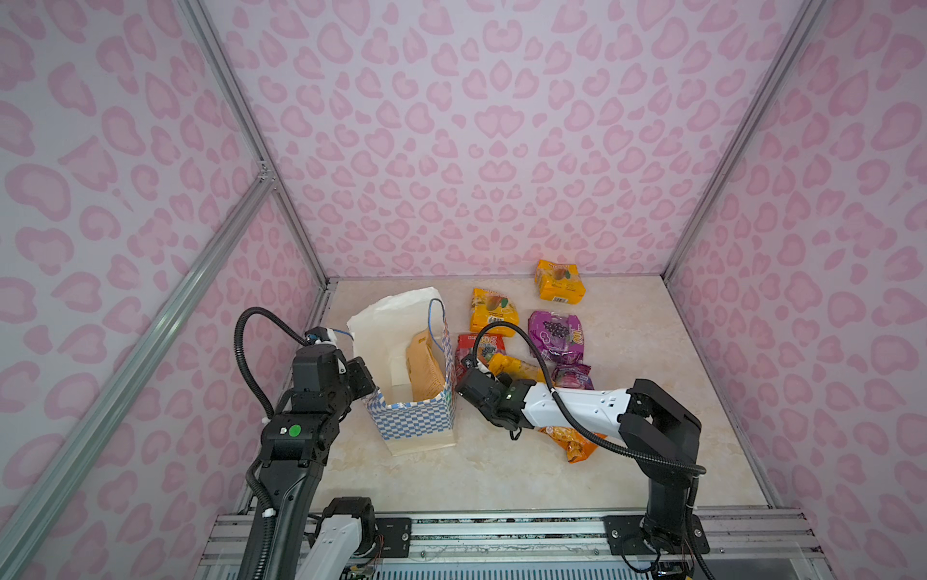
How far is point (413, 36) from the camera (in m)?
0.76
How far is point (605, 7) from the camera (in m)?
0.73
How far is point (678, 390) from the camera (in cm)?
96.6
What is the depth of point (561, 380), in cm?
95.4
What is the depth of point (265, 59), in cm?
77.0
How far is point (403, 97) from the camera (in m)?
0.84
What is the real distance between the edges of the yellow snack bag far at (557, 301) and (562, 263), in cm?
14.2
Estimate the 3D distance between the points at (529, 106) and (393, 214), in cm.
47.4
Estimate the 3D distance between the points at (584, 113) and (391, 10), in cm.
47.4
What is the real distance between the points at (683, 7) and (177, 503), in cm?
137.6
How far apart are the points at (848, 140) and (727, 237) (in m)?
0.34
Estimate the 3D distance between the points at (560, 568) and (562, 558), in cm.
1.7
